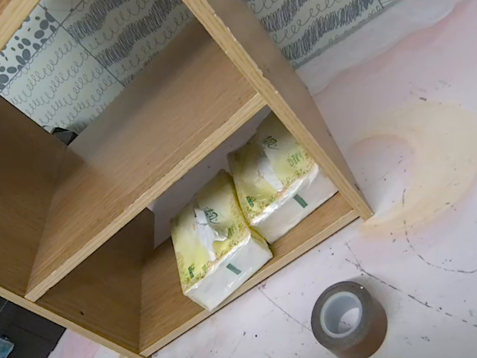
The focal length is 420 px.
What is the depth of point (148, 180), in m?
0.37
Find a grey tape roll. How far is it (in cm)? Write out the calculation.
Location: (349, 327)
Edges: (324, 346), (372, 297)
Size in pixels = √((372 − 324)² + (346 − 297)²) = 69 px
True size ≈ 5.3 cm
Distance from the camera = focal length × true size / size in pixels = 420 × 5.3 / 69 = 32.3 cm
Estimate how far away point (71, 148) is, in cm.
59.8
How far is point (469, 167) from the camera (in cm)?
36.8
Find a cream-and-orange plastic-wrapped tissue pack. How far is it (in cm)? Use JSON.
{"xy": [282, 185], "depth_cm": 41.6}
